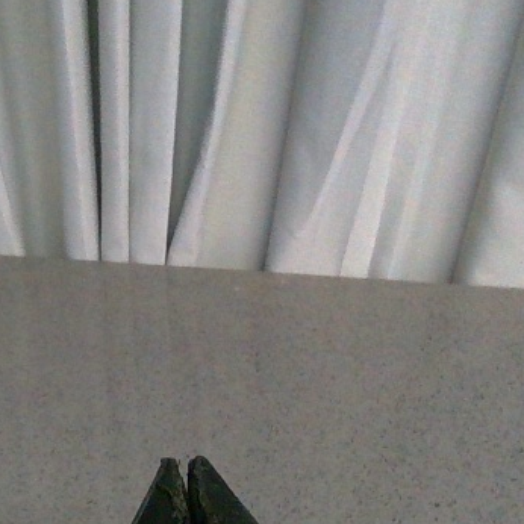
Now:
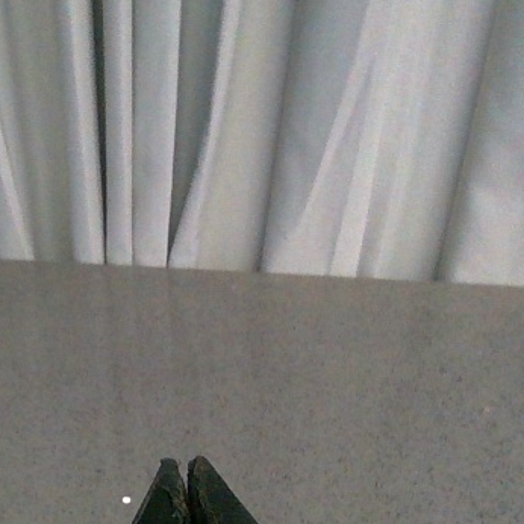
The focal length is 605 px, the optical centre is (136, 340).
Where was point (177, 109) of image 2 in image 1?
[179, 97]
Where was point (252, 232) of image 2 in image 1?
[257, 229]
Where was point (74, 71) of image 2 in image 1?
[67, 54]
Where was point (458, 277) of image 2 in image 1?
[476, 280]
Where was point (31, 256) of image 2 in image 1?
[20, 252]
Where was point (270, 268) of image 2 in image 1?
[276, 268]
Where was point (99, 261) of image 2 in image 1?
[93, 258]
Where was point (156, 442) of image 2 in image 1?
[153, 466]
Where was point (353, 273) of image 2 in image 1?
[365, 274]
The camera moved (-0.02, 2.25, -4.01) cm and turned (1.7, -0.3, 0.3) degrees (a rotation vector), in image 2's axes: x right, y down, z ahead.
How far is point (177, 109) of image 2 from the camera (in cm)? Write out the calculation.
Match in image 1: (179, 97)
Lens distortion: small
Without the rotation = (179, 97) rotated by (-1.7, 0.3, -0.3) degrees = (180, 117)
Parallax in y = 117 − 109 = 8 px, too small to triangulate
Depth by eye ≈ 58.9 cm
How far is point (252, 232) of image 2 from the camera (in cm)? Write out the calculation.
Match in image 1: (257, 229)
Lens distortion: small
Without the rotation = (257, 229) rotated by (-1.7, 0.3, -0.3) degrees = (259, 247)
Parallax in y = 247 − 232 = 15 px
Pixels from centre = 247 − 340 = -93 px
Depth = (focal length × move down − pixels from centre × move ahead) / parallax = (605 × 2.25 − (-93) × (-4.01)) / 15 = (1361.25 − 372.93) / 15 = 988.32 / 15 = 65.9 cm
